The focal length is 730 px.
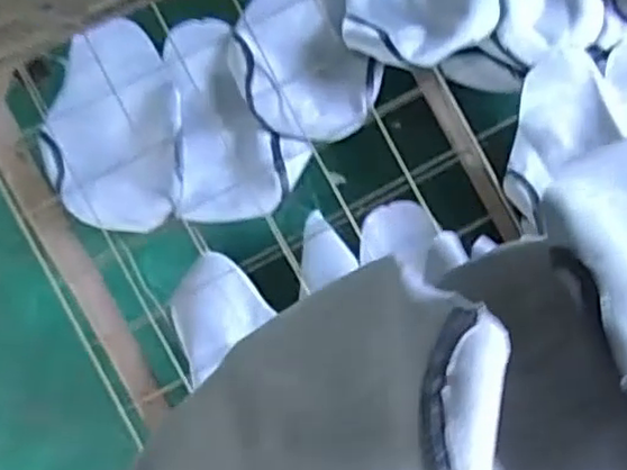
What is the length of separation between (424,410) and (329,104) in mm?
801

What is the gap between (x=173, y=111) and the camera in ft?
3.50

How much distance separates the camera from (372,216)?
1.06 metres

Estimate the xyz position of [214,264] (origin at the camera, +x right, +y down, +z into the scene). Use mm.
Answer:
(-138, 42, 1050)

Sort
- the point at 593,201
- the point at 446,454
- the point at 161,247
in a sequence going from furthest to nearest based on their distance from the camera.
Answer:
1. the point at 161,247
2. the point at 593,201
3. the point at 446,454

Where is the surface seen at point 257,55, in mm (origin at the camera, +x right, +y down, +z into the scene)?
(-76, -251, 1048)

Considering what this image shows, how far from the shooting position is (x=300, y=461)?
310mm

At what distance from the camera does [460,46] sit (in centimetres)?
98.7

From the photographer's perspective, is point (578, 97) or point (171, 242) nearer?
point (578, 97)

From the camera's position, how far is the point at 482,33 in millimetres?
983

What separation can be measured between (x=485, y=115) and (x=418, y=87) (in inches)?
4.99

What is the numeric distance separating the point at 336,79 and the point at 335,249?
0.24 m

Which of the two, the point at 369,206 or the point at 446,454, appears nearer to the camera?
the point at 446,454

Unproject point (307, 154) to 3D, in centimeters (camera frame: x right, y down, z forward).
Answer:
(-0.7, -11.3, 104.8)

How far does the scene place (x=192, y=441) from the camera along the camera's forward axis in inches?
14.81

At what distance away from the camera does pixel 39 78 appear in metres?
1.15

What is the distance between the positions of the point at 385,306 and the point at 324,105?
727mm

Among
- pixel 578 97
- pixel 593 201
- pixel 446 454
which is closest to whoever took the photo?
pixel 446 454

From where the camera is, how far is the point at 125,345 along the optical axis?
3.539ft

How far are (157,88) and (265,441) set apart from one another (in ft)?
2.67

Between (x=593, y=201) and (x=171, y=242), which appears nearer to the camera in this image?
(x=593, y=201)

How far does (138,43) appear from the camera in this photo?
1.06 m

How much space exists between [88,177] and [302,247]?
0.31 m
